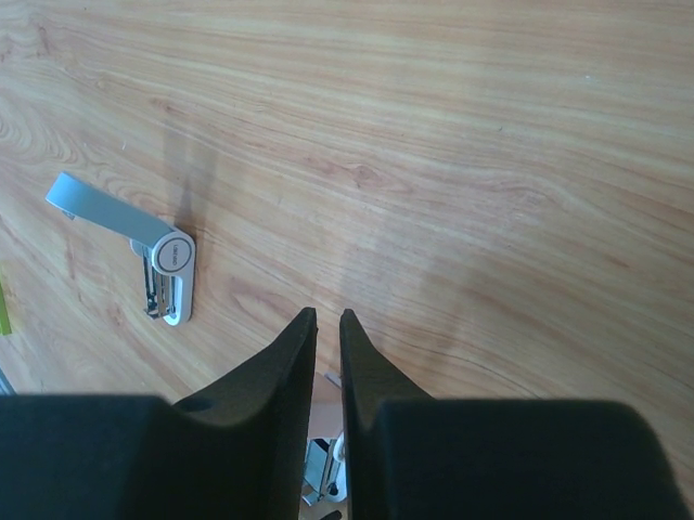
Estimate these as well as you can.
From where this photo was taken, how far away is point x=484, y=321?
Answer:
about 158 mm
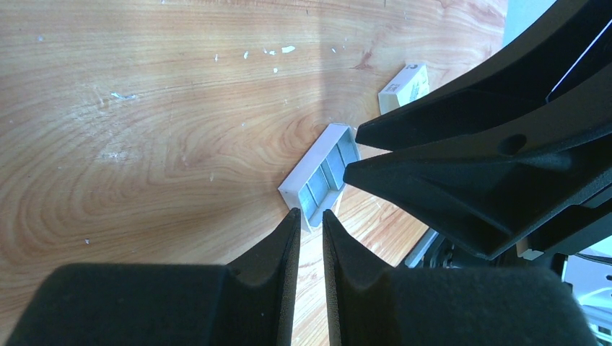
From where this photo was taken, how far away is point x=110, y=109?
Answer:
about 95 mm
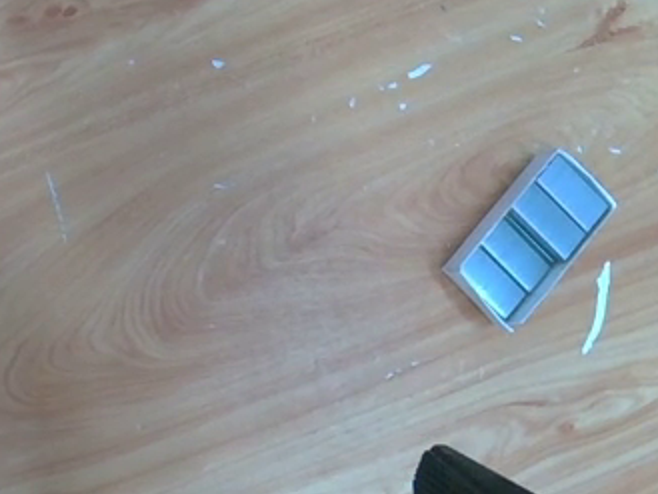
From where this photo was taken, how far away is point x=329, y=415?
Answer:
about 297 mm
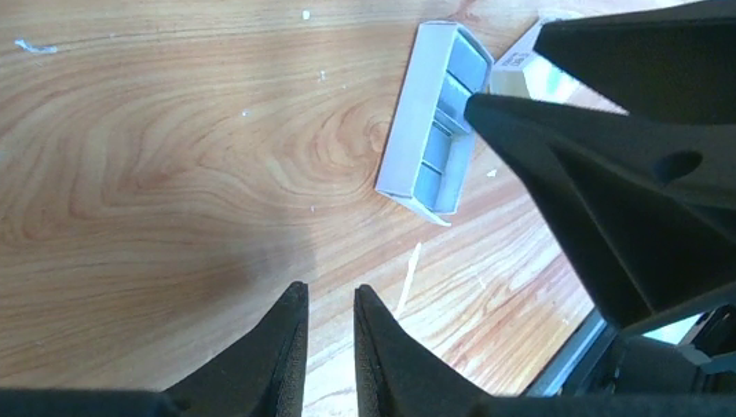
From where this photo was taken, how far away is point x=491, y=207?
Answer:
about 258 mm
